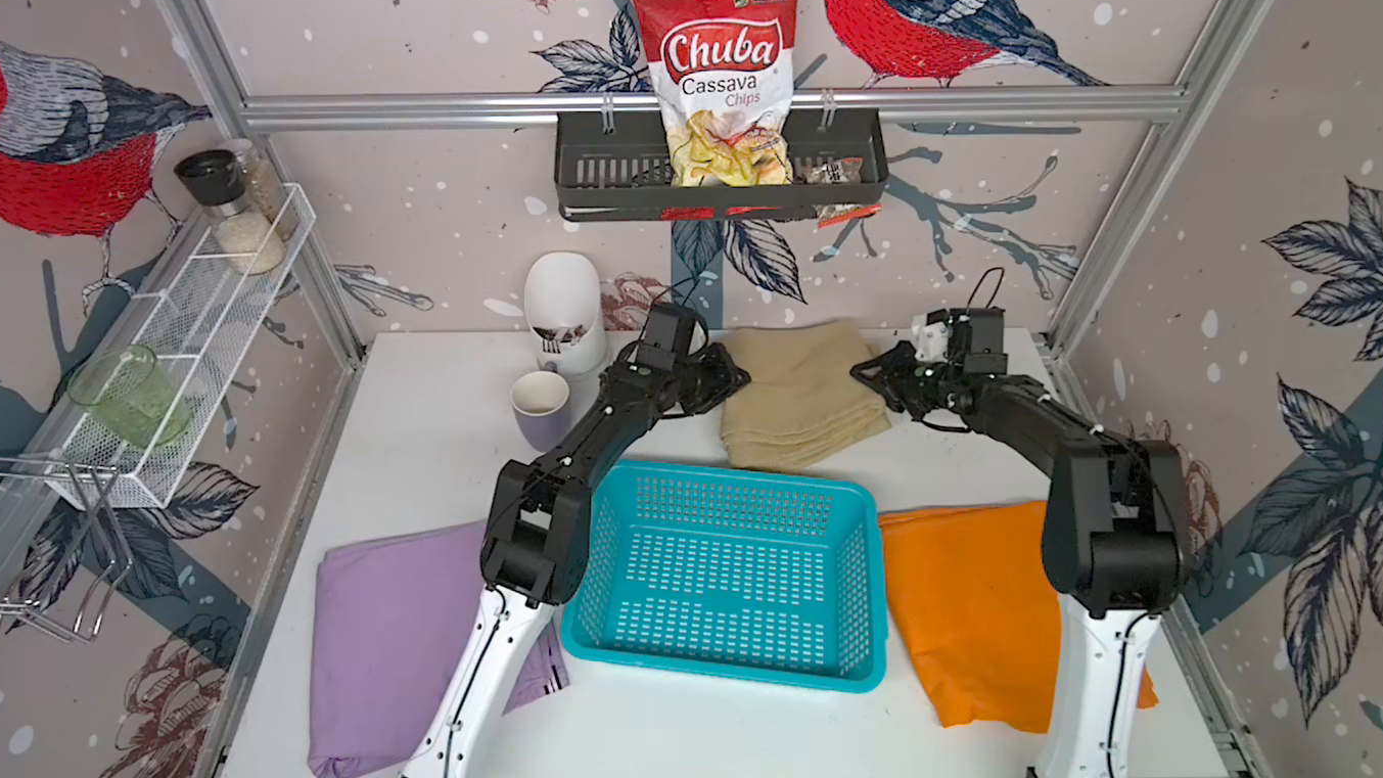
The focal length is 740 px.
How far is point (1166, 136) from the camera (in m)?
0.97
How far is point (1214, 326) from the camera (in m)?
0.93
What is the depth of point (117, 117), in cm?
78.1
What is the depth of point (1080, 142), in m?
1.03
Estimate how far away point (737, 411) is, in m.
1.04
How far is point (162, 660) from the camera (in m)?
0.83
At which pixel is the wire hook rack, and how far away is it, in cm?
(42, 541), 68.7 cm
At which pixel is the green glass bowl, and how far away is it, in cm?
(130, 391), 68.4 cm
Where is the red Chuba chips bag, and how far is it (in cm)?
(720, 52), 81.3 cm
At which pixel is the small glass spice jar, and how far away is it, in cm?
(266, 189), 87.0 cm
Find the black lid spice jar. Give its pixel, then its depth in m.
(217, 179), 0.798 m
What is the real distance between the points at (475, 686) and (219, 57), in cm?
78.7
